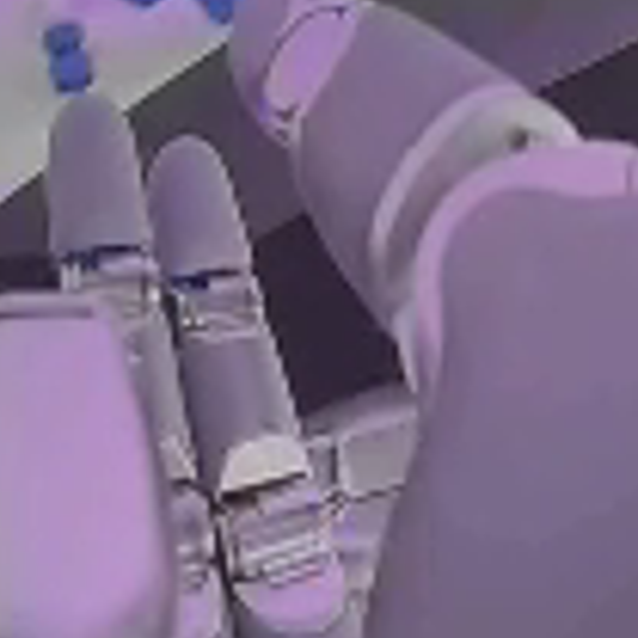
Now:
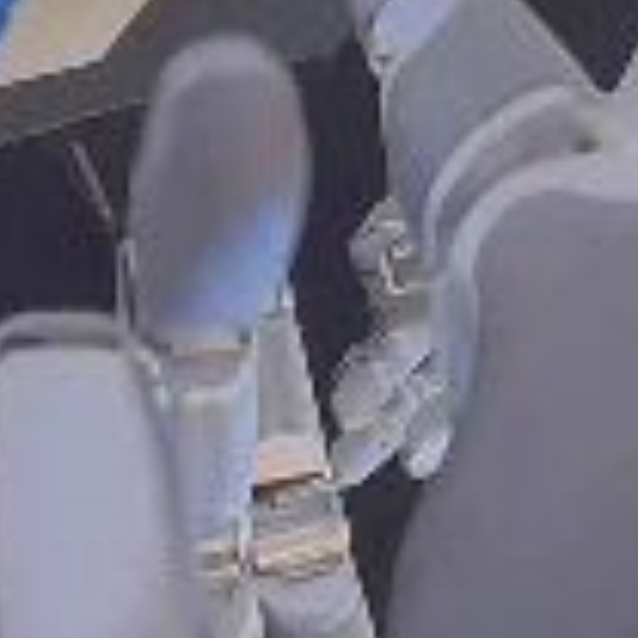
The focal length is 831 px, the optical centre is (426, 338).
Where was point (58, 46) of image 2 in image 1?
out of view
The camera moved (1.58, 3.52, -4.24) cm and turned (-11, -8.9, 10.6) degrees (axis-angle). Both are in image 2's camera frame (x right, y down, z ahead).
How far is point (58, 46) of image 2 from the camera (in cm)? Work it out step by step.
Match in image 1: out of view, so can't triangulate
Estimated depth ≈ 39.8 cm
